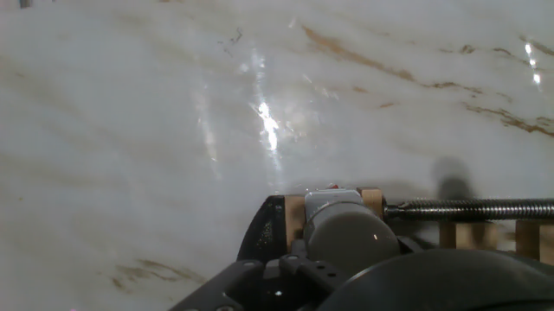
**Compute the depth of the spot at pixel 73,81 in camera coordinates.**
314 millimeters

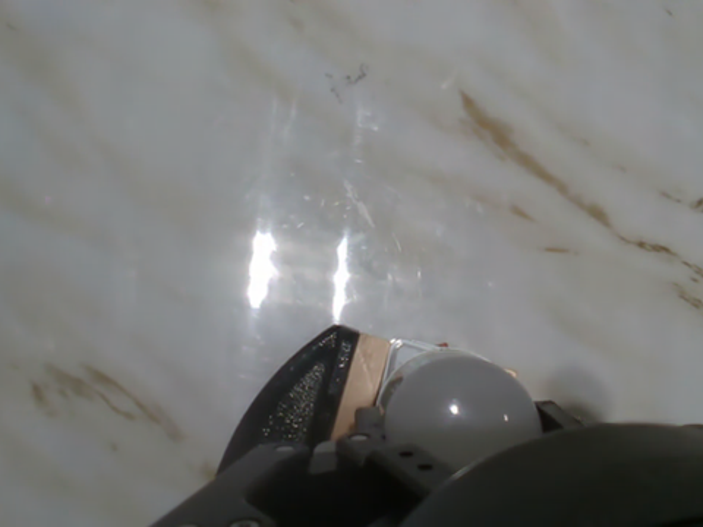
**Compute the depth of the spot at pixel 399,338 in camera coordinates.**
315 millimeters

